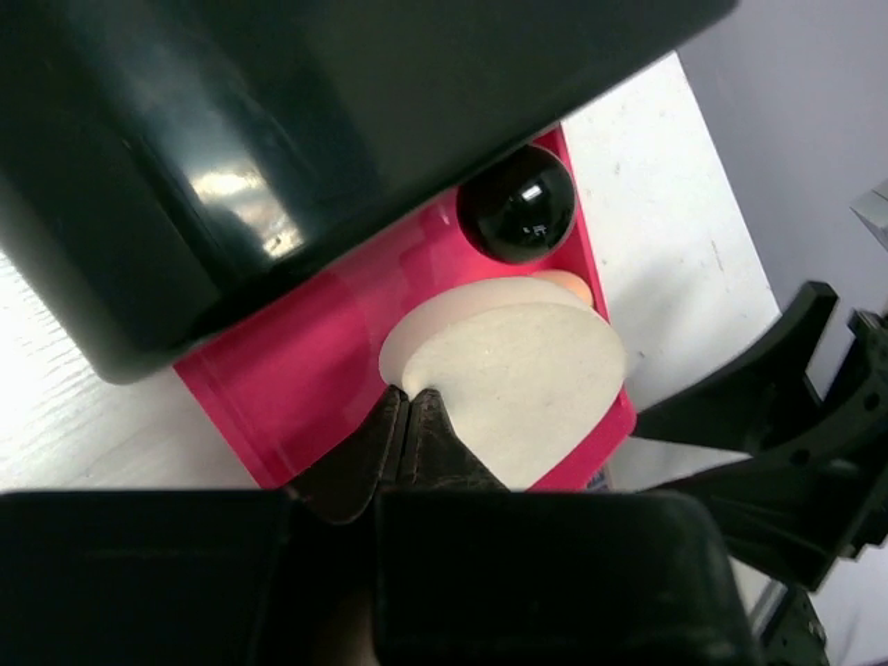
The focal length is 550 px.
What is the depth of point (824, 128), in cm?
43.2
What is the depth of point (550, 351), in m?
0.148
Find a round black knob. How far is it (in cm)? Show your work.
Location: (516, 207)
Opposite edges: (470, 240), (570, 178)
Size in the image = √((570 − 470)² + (240 − 178)²) = 118 px
Actual size ≈ 2.9 cm
Distance = focal length × actual size / size in the image = 550 × 2.9 / 118 = 13.5 cm
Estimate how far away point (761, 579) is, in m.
0.451
